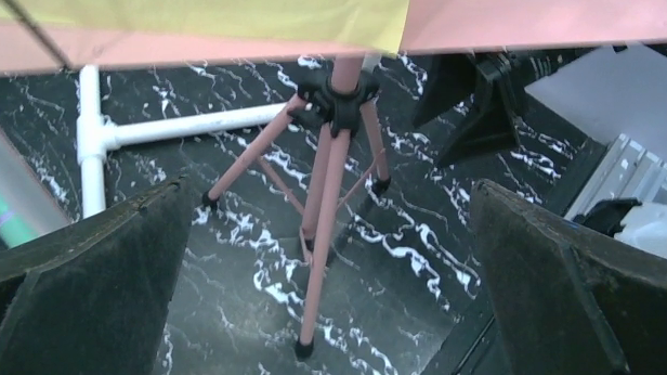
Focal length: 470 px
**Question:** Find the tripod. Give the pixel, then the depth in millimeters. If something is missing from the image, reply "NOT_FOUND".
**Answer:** (x=330, y=160), 362 mm

